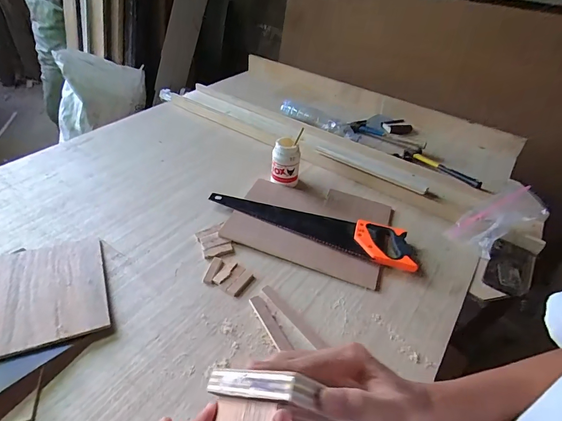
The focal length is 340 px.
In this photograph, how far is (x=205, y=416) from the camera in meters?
0.253

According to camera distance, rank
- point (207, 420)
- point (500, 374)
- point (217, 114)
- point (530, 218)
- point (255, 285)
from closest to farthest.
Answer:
point (207, 420)
point (500, 374)
point (255, 285)
point (530, 218)
point (217, 114)

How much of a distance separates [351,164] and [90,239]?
2.367 feet

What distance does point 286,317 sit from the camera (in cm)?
66.9

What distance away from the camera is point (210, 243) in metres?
0.797

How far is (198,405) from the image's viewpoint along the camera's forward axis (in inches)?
21.13

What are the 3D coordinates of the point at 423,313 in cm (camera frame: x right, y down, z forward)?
(29.1, 21.1, 70.3)

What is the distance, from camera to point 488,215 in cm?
86.3

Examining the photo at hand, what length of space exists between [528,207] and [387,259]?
1.309ft

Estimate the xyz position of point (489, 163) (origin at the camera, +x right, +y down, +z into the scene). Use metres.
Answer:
(0.681, -0.155, 1.125)

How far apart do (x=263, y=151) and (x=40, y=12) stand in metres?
2.078

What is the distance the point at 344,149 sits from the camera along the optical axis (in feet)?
3.520

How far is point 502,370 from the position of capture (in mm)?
357

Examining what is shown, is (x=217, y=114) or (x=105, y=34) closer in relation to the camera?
(x=217, y=114)

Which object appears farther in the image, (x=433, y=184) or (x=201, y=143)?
(x=201, y=143)

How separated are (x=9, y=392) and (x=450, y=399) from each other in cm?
62.8

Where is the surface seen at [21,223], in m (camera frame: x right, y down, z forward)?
(-0.629, 0.031, 0.811)

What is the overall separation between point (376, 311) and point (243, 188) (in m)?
0.481

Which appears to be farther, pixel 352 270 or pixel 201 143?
pixel 201 143

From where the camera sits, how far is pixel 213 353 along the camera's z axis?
60.5 cm

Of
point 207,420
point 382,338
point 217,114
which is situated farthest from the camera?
point 217,114

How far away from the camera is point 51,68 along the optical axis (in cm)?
227.6

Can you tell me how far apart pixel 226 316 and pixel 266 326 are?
8.2cm
